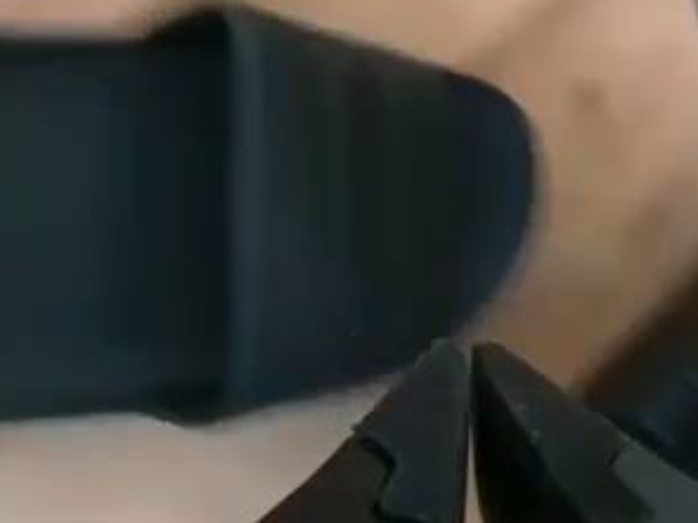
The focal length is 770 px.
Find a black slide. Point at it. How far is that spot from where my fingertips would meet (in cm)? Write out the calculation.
Where the fingertips would meet: at (470, 373), depth ≈ 11.0 cm
Black slide: at (173, 223), depth ≈ 22.5 cm
Ahead = object depth - fingertip depth = 22.5 - 11.0 = 11.5 cm
Right of the fingertips ≈ -7.6 cm
Down from the fingertips ≈ -2.4 cm
Straight-line distance = √(ahead² + right² + down²) = √(11.5² + (-7.6)² + (-2.4)²) = 14.0 cm
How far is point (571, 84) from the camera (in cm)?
34.9
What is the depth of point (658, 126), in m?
0.383
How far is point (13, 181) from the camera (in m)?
0.210
